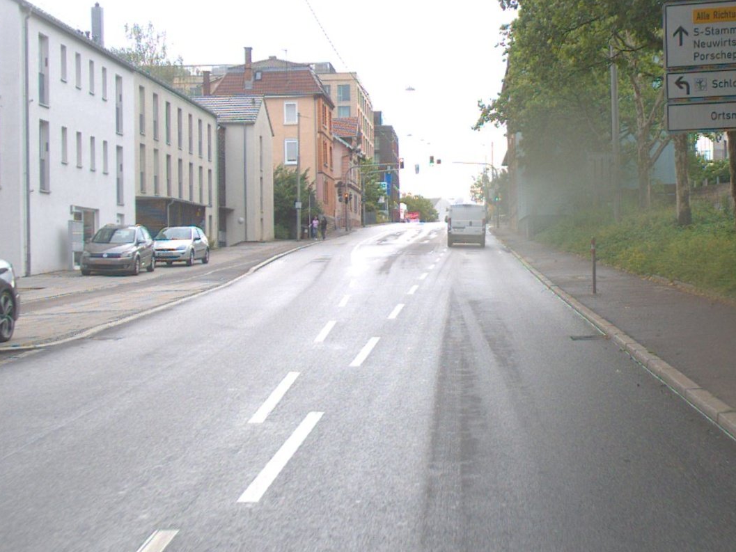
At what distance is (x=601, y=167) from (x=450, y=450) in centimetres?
3904

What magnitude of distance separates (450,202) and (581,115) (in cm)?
1011

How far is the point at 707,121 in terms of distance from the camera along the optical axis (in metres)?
18.4

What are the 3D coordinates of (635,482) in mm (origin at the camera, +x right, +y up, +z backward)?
(1583, -1171, -6614)

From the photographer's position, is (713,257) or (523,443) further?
(713,257)

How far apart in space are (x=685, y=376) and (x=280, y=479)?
495 centimetres

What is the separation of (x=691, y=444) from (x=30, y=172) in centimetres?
3212

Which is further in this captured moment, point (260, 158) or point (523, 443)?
point (260, 158)

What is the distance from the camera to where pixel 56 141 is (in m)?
39.2

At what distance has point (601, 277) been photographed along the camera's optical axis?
26993mm

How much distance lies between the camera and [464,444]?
790 centimetres

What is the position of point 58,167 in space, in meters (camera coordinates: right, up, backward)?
(-10.48, 3.55, -39.42)

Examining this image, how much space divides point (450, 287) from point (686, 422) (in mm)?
16998

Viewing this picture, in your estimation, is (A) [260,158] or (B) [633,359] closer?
(B) [633,359]

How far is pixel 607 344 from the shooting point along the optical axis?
13.9 m

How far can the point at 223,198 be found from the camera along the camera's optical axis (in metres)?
76.2

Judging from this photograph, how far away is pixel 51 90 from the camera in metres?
38.9

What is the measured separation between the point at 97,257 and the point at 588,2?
20.3 metres

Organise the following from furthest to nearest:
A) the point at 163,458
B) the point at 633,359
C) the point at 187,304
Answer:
the point at 187,304 → the point at 633,359 → the point at 163,458

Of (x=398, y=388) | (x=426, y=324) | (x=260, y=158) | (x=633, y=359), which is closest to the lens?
(x=398, y=388)

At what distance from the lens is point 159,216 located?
5372cm

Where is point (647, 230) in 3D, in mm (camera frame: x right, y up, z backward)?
(8720, 1353, -34536)

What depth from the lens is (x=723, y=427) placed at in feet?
27.1
